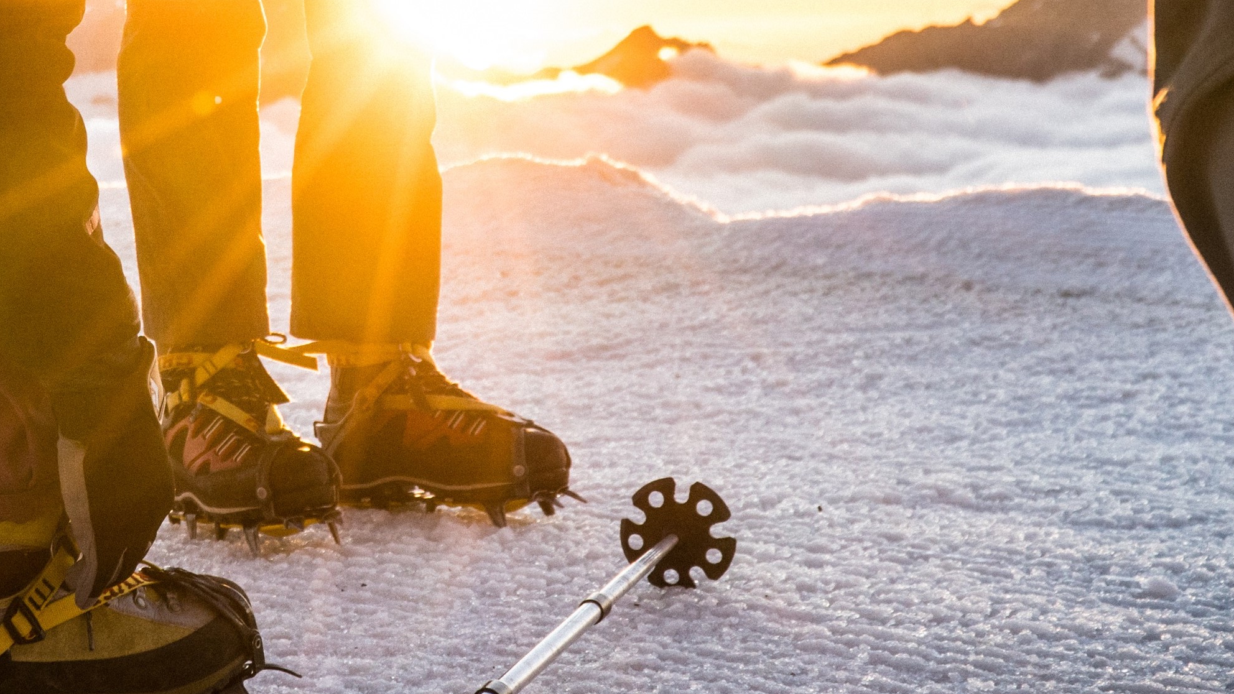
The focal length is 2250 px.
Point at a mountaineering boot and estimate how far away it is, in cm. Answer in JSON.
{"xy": [45, 647], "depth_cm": 176.6}
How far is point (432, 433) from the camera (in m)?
2.457
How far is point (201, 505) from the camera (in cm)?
235.9
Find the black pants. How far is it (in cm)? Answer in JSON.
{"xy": [221, 132], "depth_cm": 260.5}
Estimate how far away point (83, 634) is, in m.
1.779
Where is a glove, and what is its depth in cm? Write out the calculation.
Position in the image: (114, 484)
Edge pixels: (85, 609), (148, 347)
Span in pixels = √((148 - 85)² + (609 - 347)²) = 269 px
True span ≈ 20.7 cm
Depth = focal length × true span / span in pixels = 2250 × 20.7 / 269 = 173.1 cm
